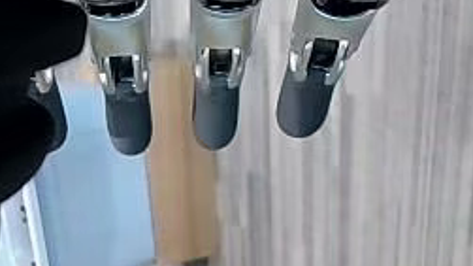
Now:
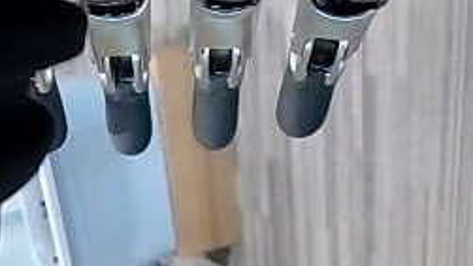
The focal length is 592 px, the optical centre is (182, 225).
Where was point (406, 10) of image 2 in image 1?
[383, 34]
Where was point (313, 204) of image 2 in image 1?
[291, 218]
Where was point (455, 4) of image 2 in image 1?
[430, 30]
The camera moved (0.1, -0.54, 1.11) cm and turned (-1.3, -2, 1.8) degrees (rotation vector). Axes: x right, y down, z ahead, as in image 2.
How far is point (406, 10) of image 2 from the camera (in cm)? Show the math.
Same point in image 1: (383, 34)
Lens distortion: small
Without the rotation = (383, 34) rotated by (1.3, 2, -1.8) degrees = (402, 10)
Disparity in x = 402 - 406 = -4 px, too small to triangulate
Depth: about 67.6 cm
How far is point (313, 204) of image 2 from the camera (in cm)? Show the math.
Same point in image 1: (291, 218)
Lens distortion: small
Without the rotation = (291, 218) rotated by (1.3, 2, -1.8) degrees = (312, 201)
Disparity in y = 201 - 204 = -3 px, too small to triangulate
Depth: about 92.4 cm
